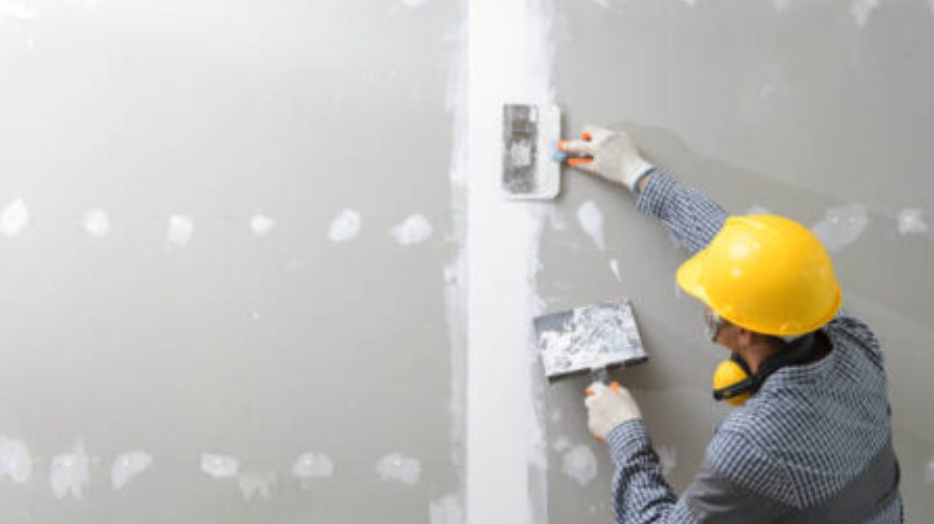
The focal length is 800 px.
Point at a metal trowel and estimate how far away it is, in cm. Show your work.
Position in the image: (588, 341)
Edges: (540, 347), (638, 335)
Span in pixels = √((638 − 540)² + (347 − 335)²) = 99 px
Real span ≈ 19.4 cm
Distance from the camera = focal length × real span ÷ span in pixels = 800 × 19.4 ÷ 99 = 156.8 cm
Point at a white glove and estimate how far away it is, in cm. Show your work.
Position in the image: (606, 155)
Edges: (561, 143), (648, 172)
Span in pixels = √((648 − 561)² + (172 − 143)²) = 92 px
Real span ≈ 18.2 cm
Distance from the camera = focal length × real span ÷ span in pixels = 800 × 18.2 ÷ 92 = 158.3 cm
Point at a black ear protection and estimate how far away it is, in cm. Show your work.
Position in the image: (751, 383)
Edges: (713, 393), (818, 341)
Span in pixels = √((818 − 713)² + (393 − 341)²) = 117 px
Real span ≈ 19.1 cm
Distance from the camera = focal length × real span ÷ span in pixels = 800 × 19.1 ÷ 117 = 130.6 cm
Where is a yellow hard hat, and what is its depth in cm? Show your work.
Position in the image: (765, 276)
Edges: (688, 259), (841, 293)
Span in pixels = √((841 − 688)² + (293 − 259)²) = 157 px
Real span ≈ 24.5 cm
Distance from the camera = focal length × real span ÷ span in pixels = 800 × 24.5 ÷ 157 = 124.8 cm
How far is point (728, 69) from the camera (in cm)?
161.6
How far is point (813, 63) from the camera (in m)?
1.61
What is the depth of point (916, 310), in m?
1.61
